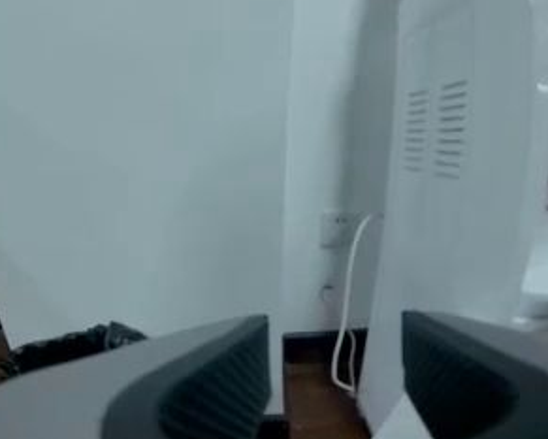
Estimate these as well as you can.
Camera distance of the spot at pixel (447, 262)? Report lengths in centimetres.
29.1 cm
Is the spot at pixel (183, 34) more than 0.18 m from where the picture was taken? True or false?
True
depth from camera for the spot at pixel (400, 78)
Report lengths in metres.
0.377 m
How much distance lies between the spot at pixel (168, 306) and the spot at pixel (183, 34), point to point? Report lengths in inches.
13.9 in
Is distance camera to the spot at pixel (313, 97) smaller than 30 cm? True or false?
False
